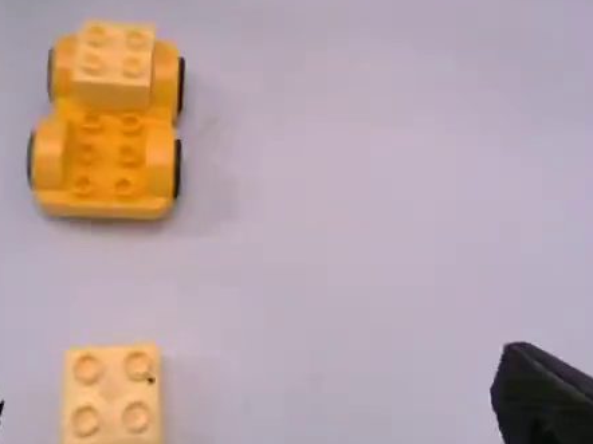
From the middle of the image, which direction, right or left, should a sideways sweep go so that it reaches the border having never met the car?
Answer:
Right
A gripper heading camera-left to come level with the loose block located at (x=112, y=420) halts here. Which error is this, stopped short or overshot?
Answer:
Stopped short
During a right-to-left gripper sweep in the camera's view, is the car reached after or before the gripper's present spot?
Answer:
After
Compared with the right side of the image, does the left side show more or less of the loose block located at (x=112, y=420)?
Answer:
More
